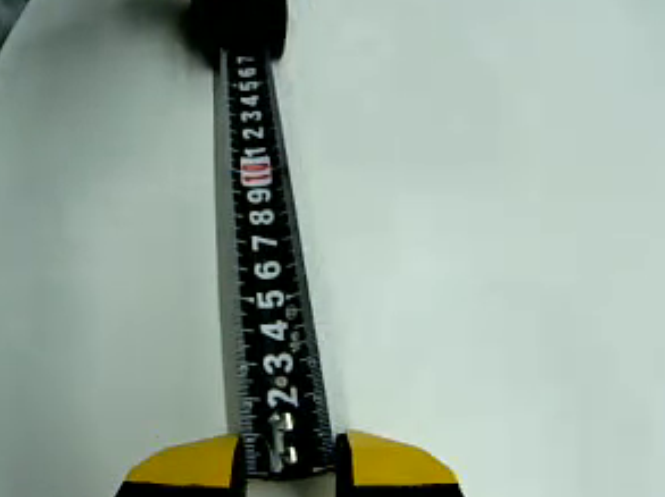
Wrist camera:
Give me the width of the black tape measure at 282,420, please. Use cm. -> Best guess: 2.5 centimetres.
